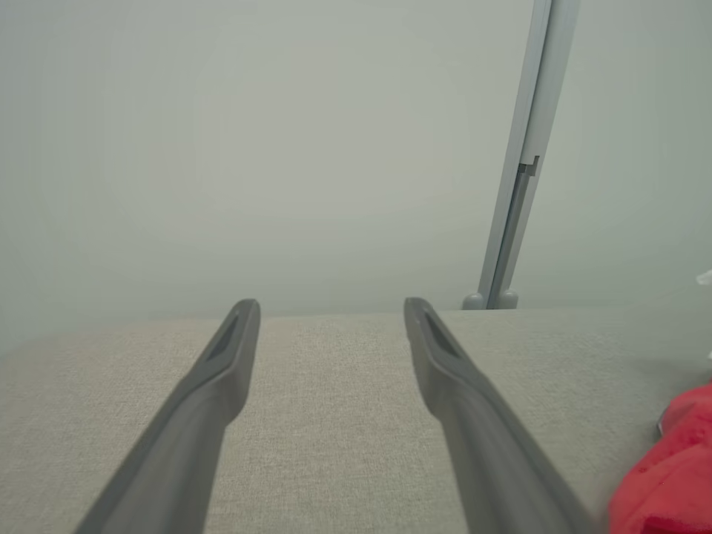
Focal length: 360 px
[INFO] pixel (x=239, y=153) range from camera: 571 millimetres
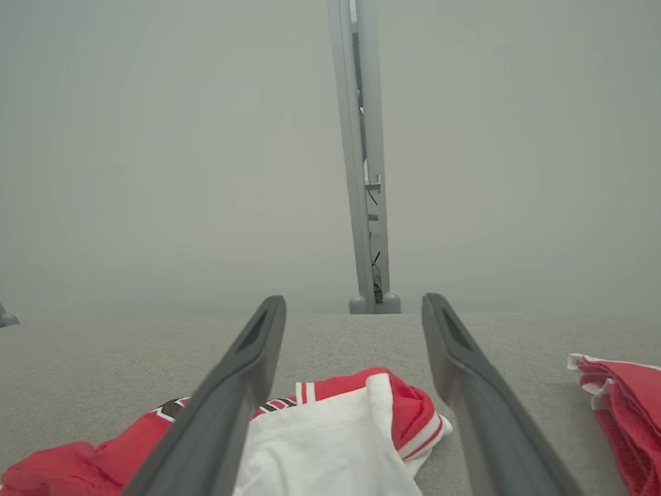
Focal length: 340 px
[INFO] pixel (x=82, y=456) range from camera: 219 millimetres
